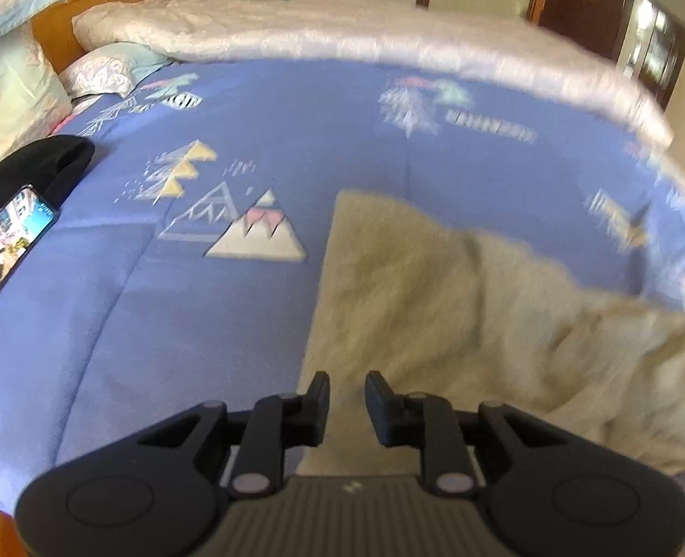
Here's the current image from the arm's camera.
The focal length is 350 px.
> The spot at <539, 218>: less than 700 millimeters from camera? Answer yes or no.
yes
> Can you measure the spot at <276, 233> to the spot at <539, 218>, in millimetres? Number only.
288
> Report the depth value at the spot at <276, 233>. I need it in millimetres. Number only.
302
> How far into the scene is the spot at <146, 270>, counting from the camera, in millimetres? Number only.
267
> The spot at <515, 421> closer than 100 millimeters to the lens? Answer yes or no.
yes
> What is the depth value of the spot at <185, 203>, in millimetres? Number only.
331
> i need the depth for the spot at <501, 465>
I need it in millimetres. Number only.
66
